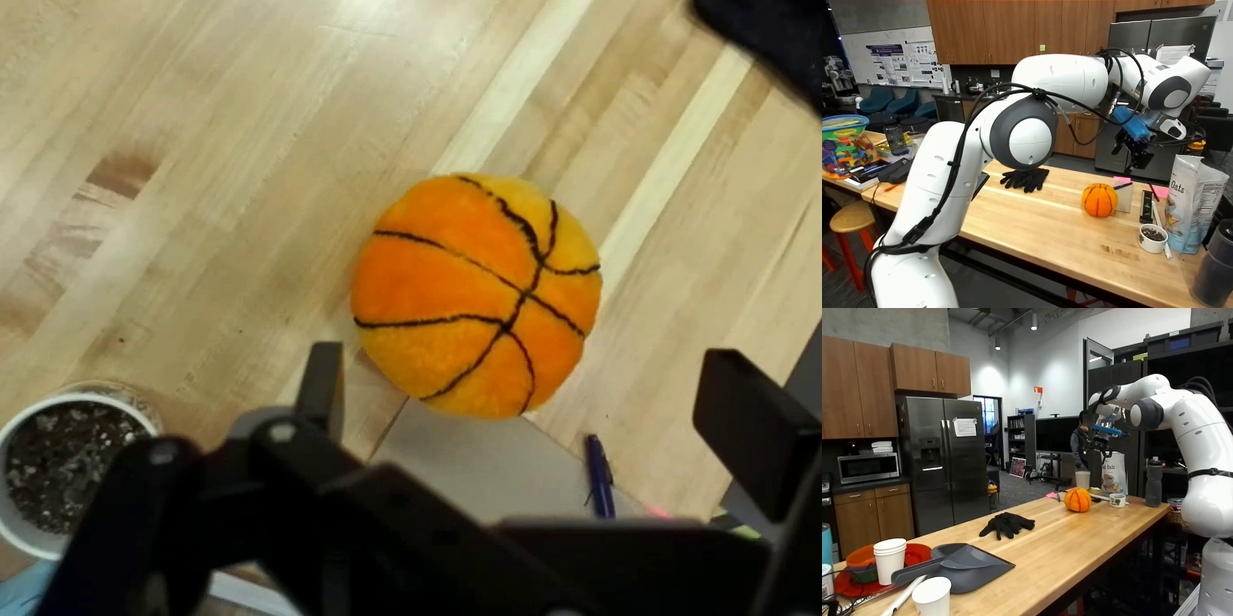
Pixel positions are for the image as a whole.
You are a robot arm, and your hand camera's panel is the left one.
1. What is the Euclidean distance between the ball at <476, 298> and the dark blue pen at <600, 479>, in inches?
About 8.0 inches
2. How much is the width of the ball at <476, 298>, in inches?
About 5.1 inches
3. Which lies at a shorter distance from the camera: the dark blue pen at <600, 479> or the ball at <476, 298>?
The ball
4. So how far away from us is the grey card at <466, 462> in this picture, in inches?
About 16.6 inches
